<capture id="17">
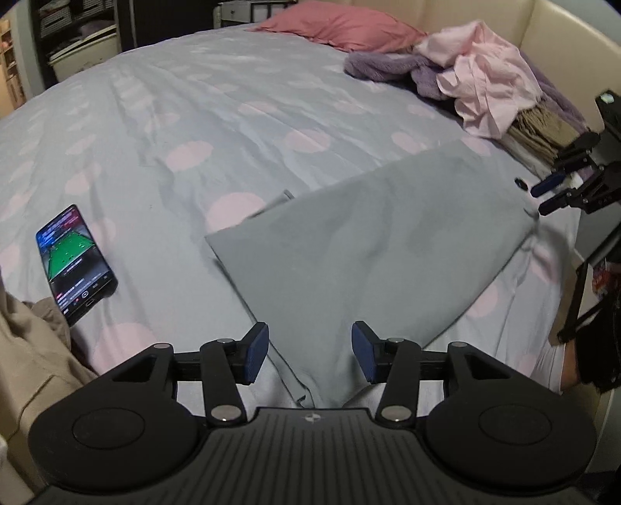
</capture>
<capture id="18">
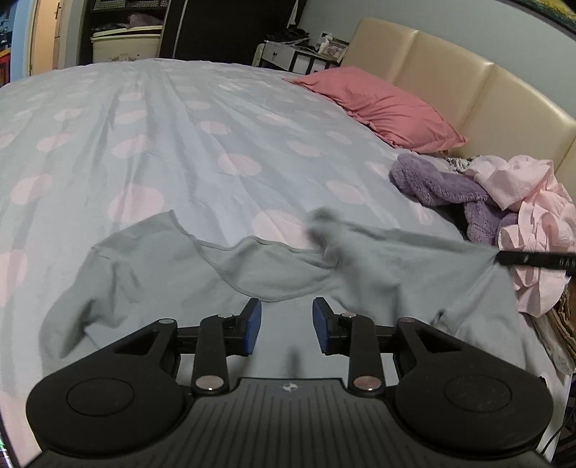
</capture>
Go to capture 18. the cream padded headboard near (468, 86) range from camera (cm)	87.9
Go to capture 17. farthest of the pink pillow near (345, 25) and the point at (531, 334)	pink pillow near (345, 25)
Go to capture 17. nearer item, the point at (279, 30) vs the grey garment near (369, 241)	grey garment near (369, 241)
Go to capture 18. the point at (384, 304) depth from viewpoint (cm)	26.6
